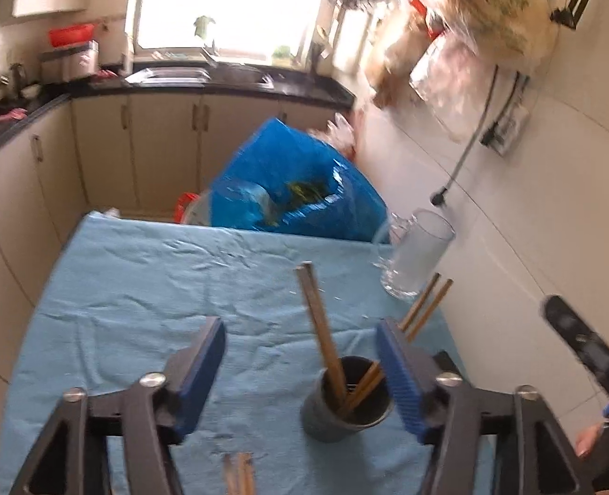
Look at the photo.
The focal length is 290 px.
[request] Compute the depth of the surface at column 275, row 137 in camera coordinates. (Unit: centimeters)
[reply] 69.2 cm
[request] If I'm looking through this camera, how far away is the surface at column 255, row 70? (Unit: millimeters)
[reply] 1294 mm
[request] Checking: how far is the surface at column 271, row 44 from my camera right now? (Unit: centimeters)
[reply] 152.1 cm
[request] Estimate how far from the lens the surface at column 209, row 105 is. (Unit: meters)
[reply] 1.177 m
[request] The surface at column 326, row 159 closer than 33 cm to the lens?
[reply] no
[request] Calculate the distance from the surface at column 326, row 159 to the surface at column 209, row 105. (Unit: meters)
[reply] 0.776 m
